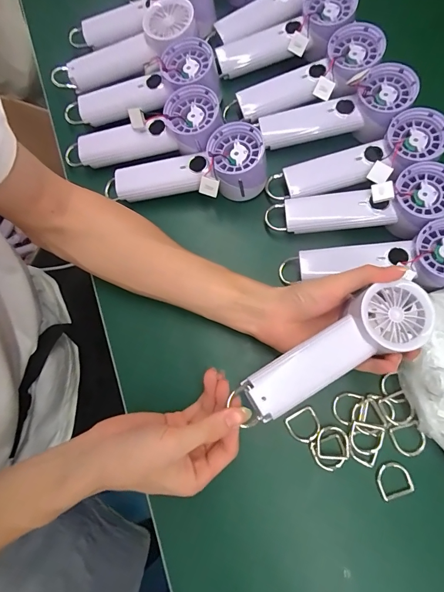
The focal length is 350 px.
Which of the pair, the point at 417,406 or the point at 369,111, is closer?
the point at 417,406

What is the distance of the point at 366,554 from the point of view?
1.187 ft

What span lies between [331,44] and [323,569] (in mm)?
572

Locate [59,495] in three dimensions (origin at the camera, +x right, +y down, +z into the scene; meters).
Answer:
(-0.125, 0.153, 0.272)

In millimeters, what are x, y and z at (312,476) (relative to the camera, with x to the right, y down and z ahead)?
(105, 208, 408)

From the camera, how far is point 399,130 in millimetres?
389

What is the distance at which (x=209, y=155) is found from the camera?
38.1 centimetres

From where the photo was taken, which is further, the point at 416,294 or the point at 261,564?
the point at 261,564

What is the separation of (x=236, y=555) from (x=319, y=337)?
260 millimetres

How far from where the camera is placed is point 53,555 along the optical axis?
0.53 metres

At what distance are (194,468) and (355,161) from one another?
1.163 feet

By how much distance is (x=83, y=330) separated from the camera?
51.2 centimetres

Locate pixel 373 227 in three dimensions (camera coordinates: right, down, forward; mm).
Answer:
(170, -77, 398)

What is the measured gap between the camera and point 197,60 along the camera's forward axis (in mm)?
404

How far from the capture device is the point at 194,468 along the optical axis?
293mm

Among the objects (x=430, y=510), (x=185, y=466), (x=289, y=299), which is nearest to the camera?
(x=185, y=466)

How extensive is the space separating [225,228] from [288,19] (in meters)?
0.27

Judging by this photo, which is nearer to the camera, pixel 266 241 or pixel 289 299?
pixel 289 299

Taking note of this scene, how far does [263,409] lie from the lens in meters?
0.29

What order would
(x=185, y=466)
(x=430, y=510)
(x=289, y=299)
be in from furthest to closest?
(x=430, y=510) → (x=289, y=299) → (x=185, y=466)

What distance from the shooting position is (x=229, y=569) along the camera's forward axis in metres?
0.37

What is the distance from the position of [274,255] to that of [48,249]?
0.836 ft

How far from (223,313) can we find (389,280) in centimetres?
15.4
